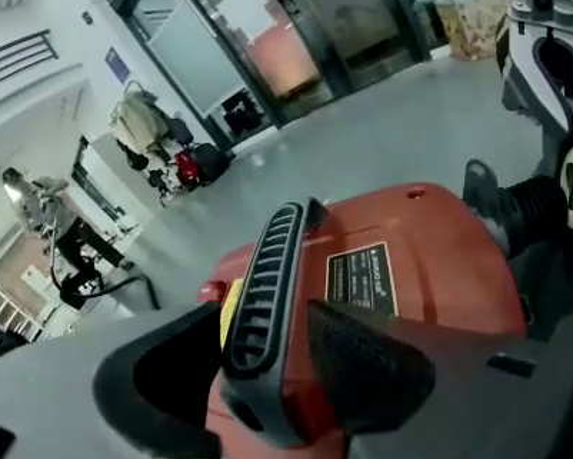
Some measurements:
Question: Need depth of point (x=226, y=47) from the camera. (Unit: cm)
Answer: Roughly 173.0cm.

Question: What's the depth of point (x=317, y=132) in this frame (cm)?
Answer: I'd say 164.1cm.

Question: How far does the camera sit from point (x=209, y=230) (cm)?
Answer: Point (x=209, y=230) sits about 141.2cm away.

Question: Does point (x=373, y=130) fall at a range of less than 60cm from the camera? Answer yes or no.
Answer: no

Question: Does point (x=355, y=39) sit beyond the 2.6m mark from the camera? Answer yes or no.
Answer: no

